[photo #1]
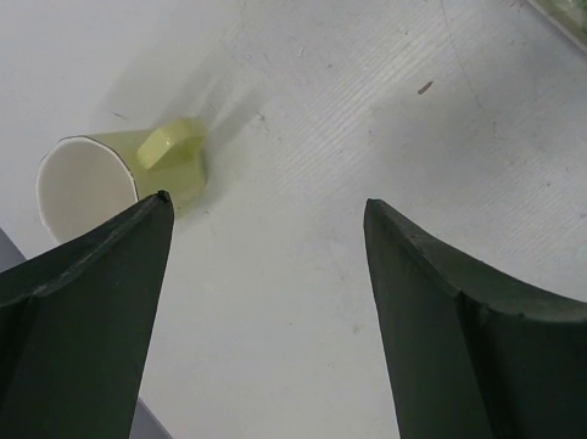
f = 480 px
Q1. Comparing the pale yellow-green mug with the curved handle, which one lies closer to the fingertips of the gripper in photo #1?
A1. the curved handle

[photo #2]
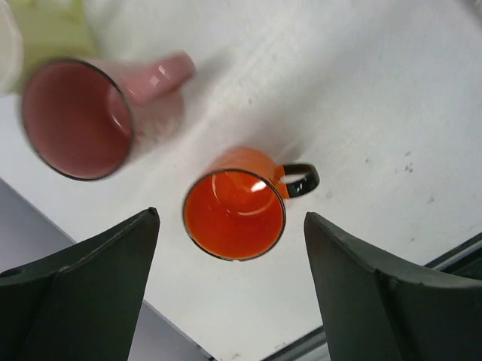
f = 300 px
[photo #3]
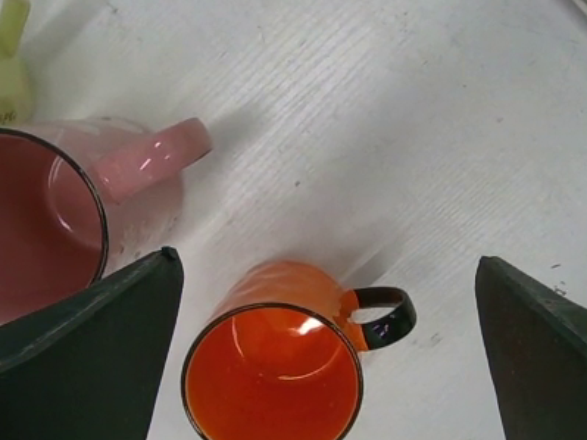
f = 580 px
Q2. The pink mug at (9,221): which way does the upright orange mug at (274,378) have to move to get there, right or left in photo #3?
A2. left

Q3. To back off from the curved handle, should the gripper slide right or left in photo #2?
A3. right

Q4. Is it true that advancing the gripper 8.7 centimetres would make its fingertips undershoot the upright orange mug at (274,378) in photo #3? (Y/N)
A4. N

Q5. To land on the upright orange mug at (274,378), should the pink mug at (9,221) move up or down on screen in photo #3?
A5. down

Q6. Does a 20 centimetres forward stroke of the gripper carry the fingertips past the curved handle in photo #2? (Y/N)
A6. Y

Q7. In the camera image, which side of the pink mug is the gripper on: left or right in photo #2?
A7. right

